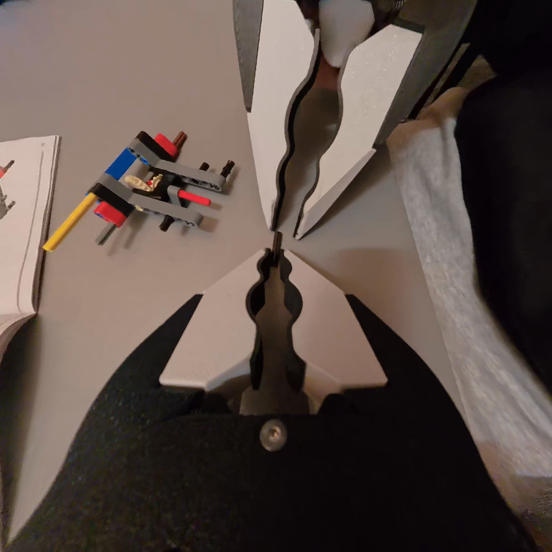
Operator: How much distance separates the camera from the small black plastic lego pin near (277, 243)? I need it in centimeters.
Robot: 16
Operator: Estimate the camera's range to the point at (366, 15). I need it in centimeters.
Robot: 10
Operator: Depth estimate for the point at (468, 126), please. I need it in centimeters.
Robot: 21
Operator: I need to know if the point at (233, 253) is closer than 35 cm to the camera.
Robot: yes
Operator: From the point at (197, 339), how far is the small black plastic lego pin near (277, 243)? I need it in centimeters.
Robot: 9
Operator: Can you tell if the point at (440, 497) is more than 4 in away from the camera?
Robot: no
